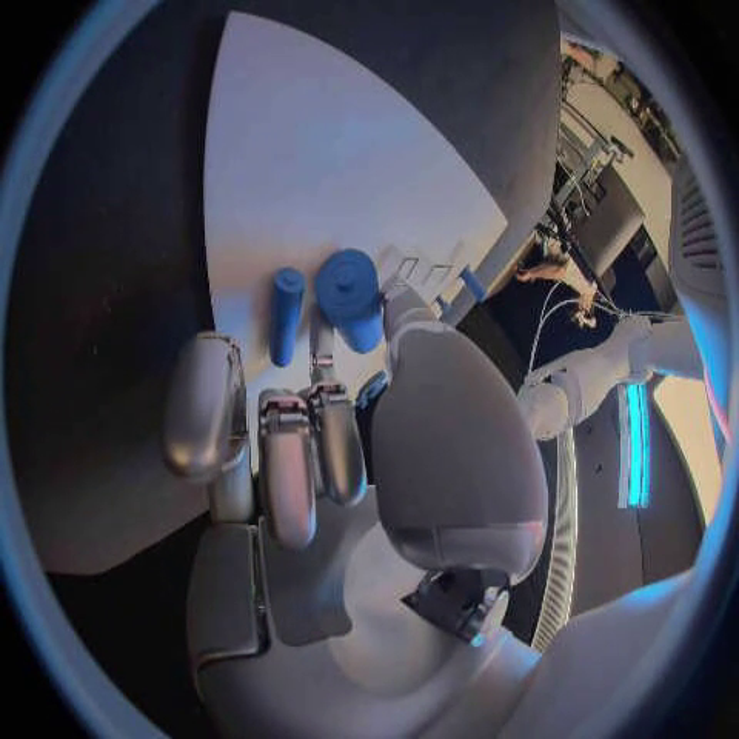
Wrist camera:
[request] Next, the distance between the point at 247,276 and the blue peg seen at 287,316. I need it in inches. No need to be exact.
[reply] Approx. 1 inch
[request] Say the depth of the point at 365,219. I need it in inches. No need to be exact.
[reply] Approx. 4 inches
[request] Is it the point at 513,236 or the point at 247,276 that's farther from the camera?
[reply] The point at 513,236
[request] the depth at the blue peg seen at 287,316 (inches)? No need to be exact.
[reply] Approx. 4 inches
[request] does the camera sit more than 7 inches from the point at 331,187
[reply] No
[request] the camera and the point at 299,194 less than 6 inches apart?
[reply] Yes
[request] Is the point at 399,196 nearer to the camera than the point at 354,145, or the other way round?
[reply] The point at 354,145
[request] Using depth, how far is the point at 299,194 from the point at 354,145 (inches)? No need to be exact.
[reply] Approx. 1 inch
